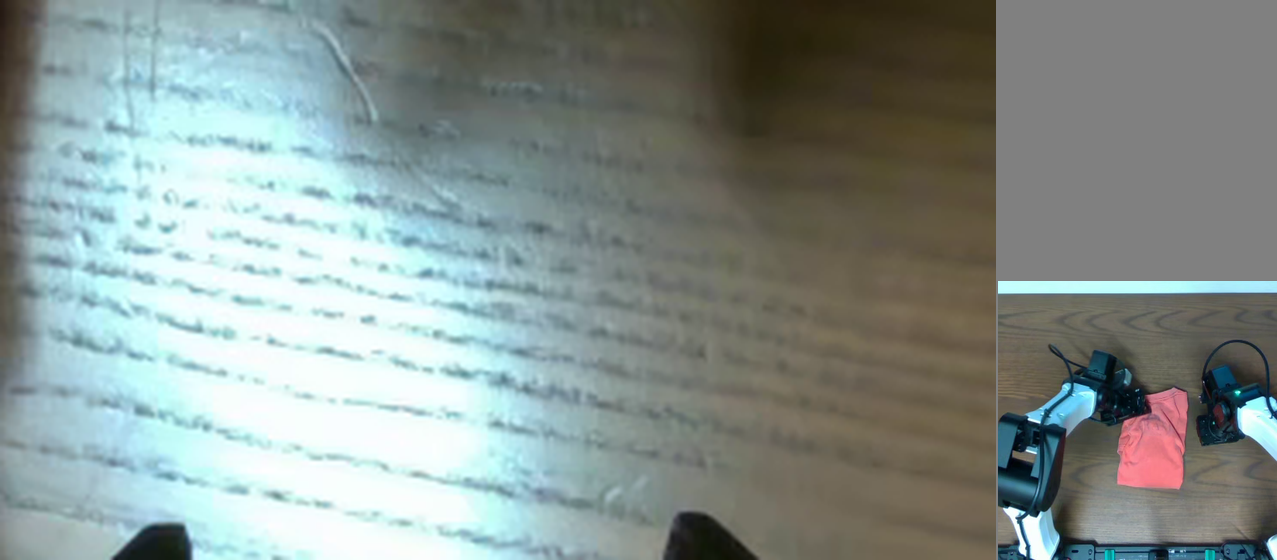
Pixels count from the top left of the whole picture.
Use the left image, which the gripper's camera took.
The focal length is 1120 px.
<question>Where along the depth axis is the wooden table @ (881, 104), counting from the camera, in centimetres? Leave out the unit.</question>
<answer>12.1</answer>
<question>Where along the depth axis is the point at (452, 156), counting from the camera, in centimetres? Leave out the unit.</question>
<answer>12.5</answer>
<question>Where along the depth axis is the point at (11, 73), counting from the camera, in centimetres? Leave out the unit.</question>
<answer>12.2</answer>
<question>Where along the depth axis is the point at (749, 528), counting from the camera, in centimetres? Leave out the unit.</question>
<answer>14.7</answer>
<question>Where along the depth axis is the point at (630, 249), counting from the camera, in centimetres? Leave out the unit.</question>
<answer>12.9</answer>
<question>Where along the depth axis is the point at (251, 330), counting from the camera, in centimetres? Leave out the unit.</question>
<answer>13.6</answer>
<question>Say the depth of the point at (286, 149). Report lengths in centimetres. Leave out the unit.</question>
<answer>12.5</answer>
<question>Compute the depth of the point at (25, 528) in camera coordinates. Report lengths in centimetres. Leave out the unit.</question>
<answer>15.1</answer>
